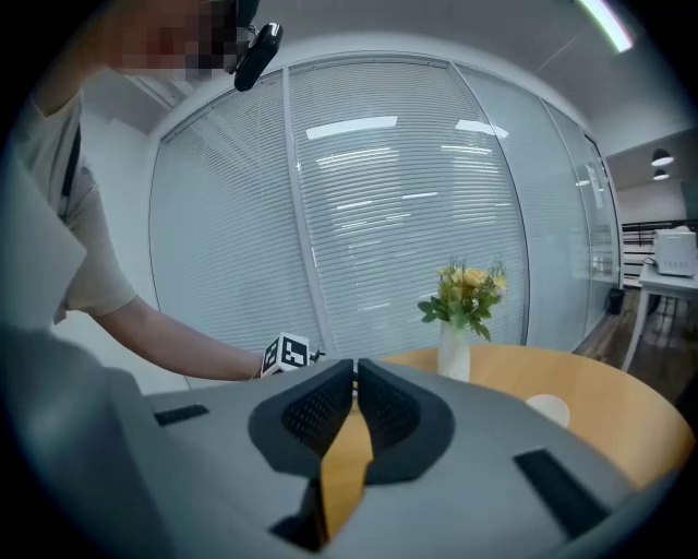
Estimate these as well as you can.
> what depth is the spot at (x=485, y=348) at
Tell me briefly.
The z-distance from the camera to the spot at (x=485, y=348) is 455 millimeters.
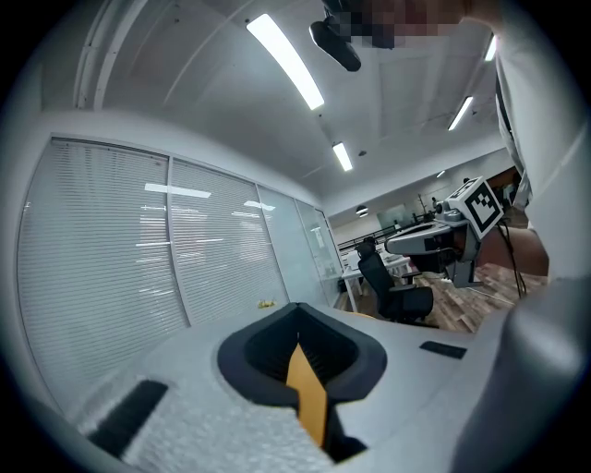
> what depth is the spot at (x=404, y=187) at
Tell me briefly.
The z-distance from the camera to the spot at (x=404, y=187) is 3559 millimeters.
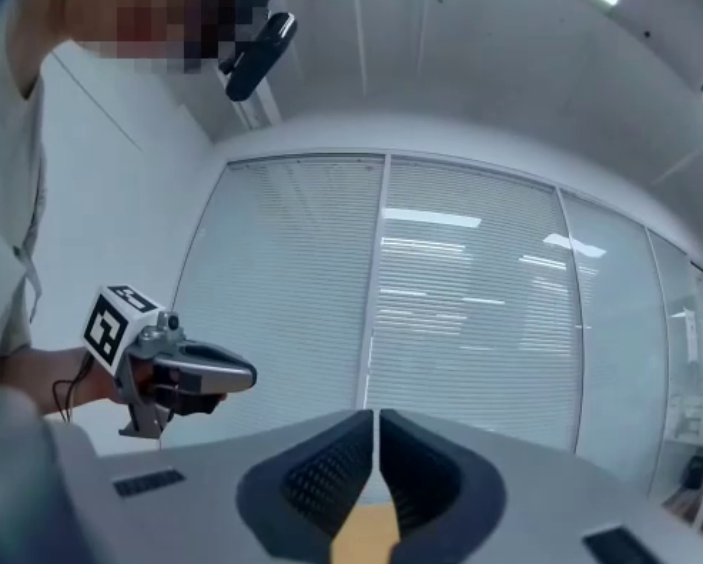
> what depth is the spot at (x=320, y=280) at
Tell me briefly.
The z-distance from the camera to the spot at (x=320, y=280) is 968 millimeters.
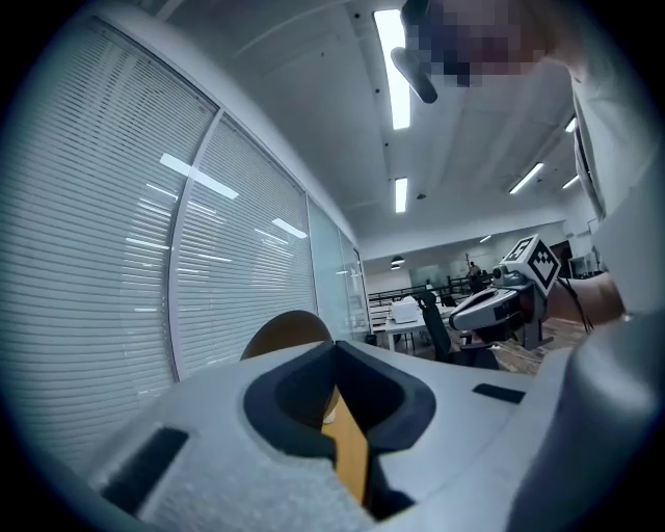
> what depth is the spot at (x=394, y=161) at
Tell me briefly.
The z-distance from the camera to the spot at (x=394, y=161) is 2699 millimeters.
